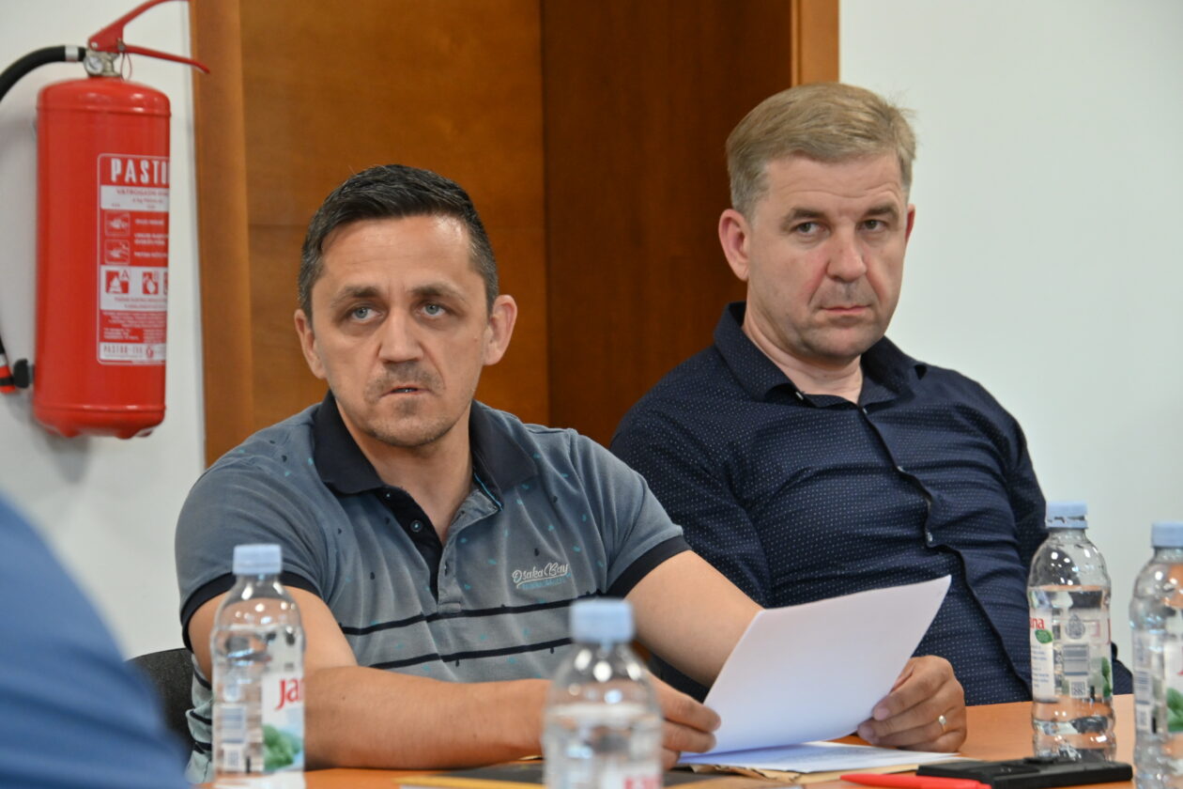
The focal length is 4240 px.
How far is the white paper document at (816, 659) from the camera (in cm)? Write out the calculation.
Opposite edges: (684, 761), (949, 578)
Physical span ≈ 25.3 cm
Apparent span = √((949 - 684)² + (761 - 578)²) = 322 px
Depth = focal length · physical span / apparent span = 4240 · 25.3 / 322 = 333.1 cm
